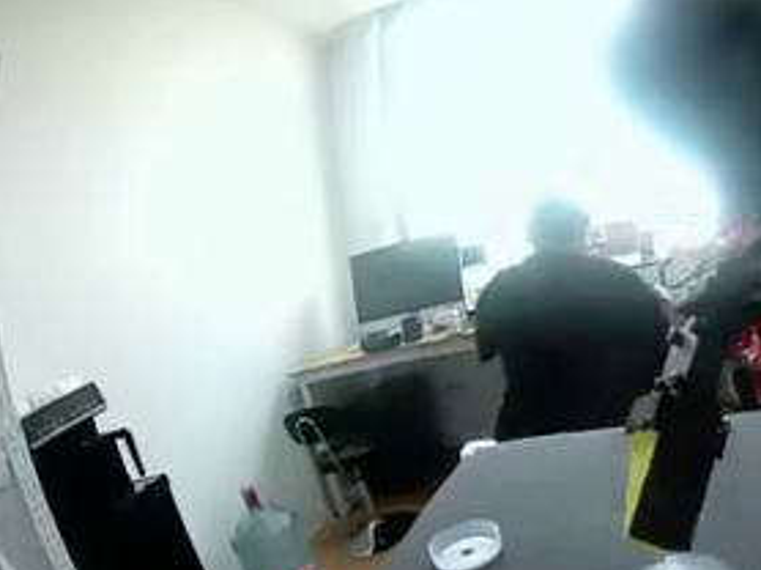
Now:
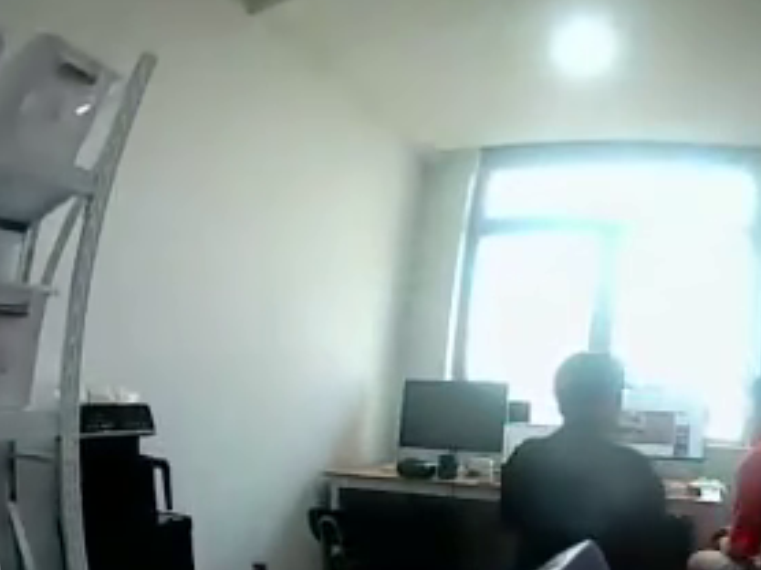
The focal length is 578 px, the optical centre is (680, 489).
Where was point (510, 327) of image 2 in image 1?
[446, 170]
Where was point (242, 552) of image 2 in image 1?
[228, 482]
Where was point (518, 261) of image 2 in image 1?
[439, 107]
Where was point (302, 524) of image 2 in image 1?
[281, 433]
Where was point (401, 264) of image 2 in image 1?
[317, 146]
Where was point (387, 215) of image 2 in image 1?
[291, 103]
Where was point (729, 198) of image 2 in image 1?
out of view
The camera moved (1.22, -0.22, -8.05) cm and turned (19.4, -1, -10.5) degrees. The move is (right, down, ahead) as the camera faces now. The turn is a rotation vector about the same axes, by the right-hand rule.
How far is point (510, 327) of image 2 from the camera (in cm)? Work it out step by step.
Match in image 1: (446, 170)
Lens distortion: too large to triangulate
Depth ≈ 291.8 cm
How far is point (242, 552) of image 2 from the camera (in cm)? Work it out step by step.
Match in image 1: (228, 482)
Lens distortion: too large to triangulate
Depth ≈ 174.5 cm
